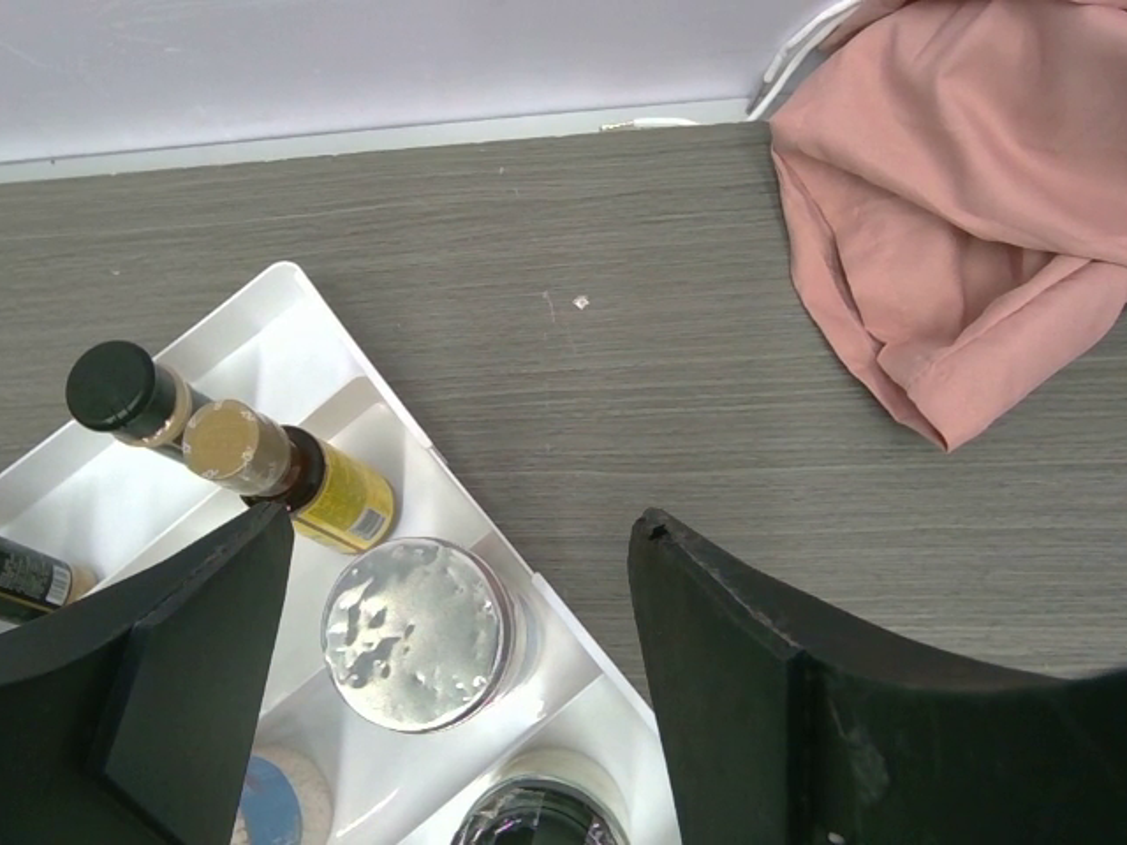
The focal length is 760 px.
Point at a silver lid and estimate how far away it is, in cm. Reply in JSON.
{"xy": [418, 617], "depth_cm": 22.7}
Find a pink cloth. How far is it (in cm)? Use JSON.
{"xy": [997, 136], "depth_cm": 32.2}
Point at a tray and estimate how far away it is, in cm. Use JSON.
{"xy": [106, 506], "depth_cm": 42.1}
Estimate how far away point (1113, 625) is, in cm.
32.8
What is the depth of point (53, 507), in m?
0.426
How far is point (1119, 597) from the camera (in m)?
0.331
